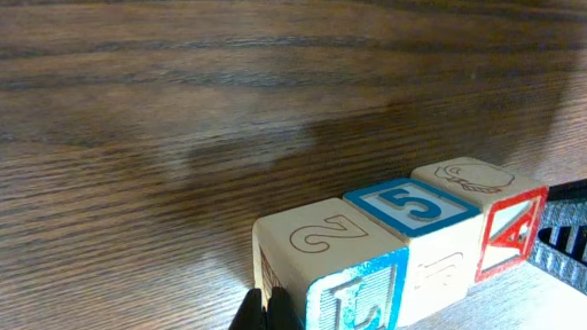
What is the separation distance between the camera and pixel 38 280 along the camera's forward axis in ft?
0.268

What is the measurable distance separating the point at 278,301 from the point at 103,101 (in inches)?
2.26

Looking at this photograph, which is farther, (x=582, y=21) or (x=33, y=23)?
(x=582, y=21)

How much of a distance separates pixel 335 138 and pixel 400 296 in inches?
1.88

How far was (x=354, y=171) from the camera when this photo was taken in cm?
12.1

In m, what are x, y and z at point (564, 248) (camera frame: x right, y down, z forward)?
(0.097, 0.030, 0.138)

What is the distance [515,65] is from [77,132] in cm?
15.0

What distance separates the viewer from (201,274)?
10.4cm

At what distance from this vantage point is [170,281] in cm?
10.0

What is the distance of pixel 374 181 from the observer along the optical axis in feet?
0.418

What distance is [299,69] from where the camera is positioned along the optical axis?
99 millimetres

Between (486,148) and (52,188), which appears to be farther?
(486,148)

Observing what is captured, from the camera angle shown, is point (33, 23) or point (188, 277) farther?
point (188, 277)

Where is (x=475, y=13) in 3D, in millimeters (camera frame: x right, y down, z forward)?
(59, -49, 125)

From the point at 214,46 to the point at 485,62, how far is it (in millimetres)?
100

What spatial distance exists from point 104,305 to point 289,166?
6.2 centimetres

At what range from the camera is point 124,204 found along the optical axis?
8.7 centimetres

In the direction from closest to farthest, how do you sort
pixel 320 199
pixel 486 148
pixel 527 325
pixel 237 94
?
pixel 237 94 → pixel 320 199 → pixel 486 148 → pixel 527 325

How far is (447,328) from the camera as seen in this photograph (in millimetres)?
192

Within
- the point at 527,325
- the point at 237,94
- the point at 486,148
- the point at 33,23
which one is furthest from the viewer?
the point at 527,325

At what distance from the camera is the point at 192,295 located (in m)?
0.105

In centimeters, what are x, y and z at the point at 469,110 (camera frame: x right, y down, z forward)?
(6.4, -2.0, 14.1)

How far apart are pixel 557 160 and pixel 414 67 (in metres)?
0.118
